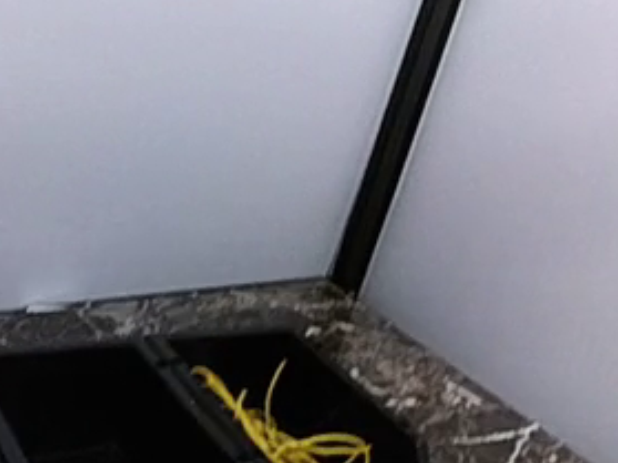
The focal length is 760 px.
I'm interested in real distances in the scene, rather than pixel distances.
Question: The spot at pixel 233,200 is how far from the spot at pixel 29,54?
Answer: approximately 27.4 centimetres

Question: What's the camera's distance to the spot at pixel 521,189?
Answer: approximately 76.8 centimetres

Question: the spot at pixel 29,54 further from lens than the spot at pixel 193,264
Return a boolean.
Answer: false

